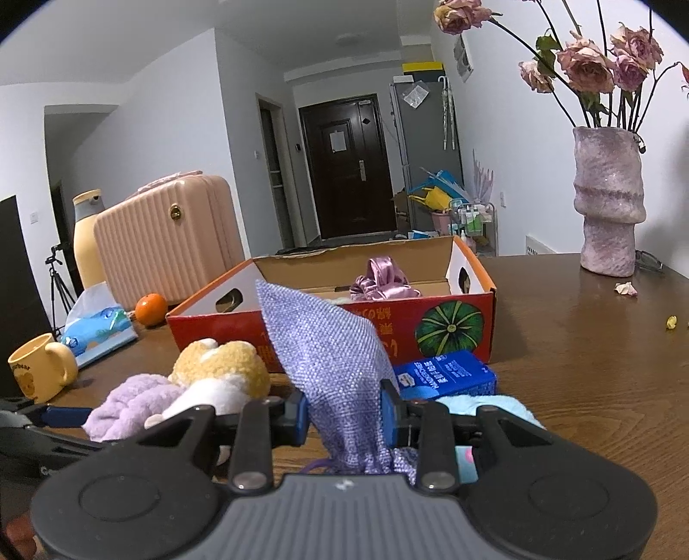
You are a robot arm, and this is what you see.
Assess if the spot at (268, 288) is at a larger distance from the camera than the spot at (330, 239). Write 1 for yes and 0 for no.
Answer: 0
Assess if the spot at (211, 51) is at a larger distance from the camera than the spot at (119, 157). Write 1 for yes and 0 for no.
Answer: 0
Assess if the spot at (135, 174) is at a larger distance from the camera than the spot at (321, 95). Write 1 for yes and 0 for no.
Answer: 0
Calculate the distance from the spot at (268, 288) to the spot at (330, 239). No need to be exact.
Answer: About 4.9 m
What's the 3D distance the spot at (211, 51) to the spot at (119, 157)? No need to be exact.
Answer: About 1.5 m
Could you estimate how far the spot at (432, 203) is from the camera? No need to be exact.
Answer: About 2.5 m
